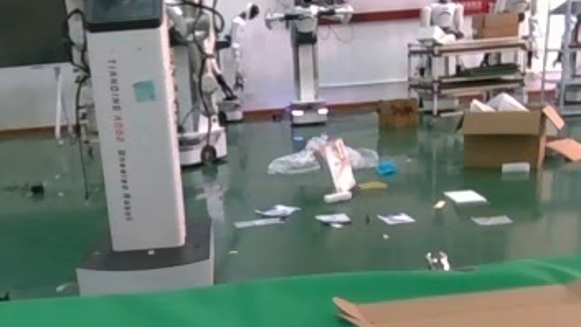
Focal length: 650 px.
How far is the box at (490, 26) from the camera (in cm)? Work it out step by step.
Real size ≈ 38.5 cm
Opposite edges: (472, 26), (519, 26)
Size in the image = 519 - 472 = 47 px
Distance from the camera = focal length × real size / size in the image = 650 × 38.5 / 47 = 532.4 cm
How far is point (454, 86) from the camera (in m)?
5.569
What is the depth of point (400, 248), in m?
3.085
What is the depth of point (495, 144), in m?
4.270
